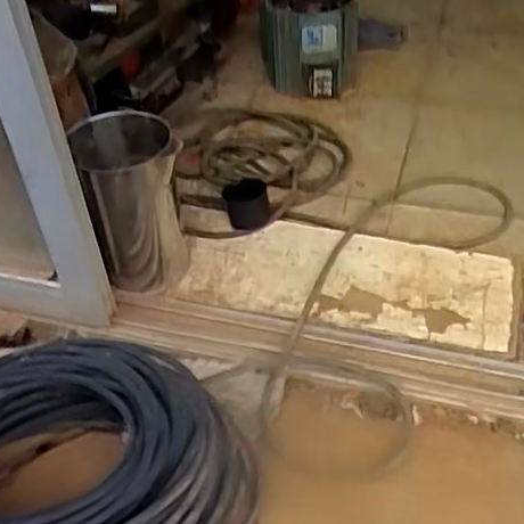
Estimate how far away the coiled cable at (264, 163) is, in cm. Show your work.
Edges: (175, 172), (346, 172)
Real size ≈ 26.2 cm
Apparent size = 346 − 175 = 171 px
Focal length ≈ 720 px
Depth = focal length × real size ÷ apparent size = 720 × 26.2 ÷ 171 = 110.3 cm
